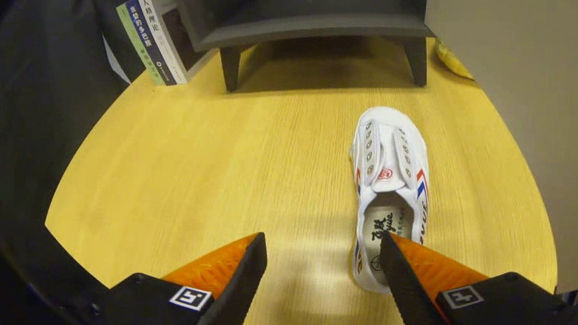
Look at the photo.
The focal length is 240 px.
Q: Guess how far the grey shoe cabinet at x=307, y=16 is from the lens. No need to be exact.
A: 12 inches
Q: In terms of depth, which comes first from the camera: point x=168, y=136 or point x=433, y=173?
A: Point x=433, y=173
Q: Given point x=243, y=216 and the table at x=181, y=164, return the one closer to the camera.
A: Point x=243, y=216
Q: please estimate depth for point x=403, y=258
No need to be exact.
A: 4 inches
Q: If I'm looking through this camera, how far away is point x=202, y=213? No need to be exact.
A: 11 inches
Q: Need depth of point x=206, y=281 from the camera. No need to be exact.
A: 4 inches
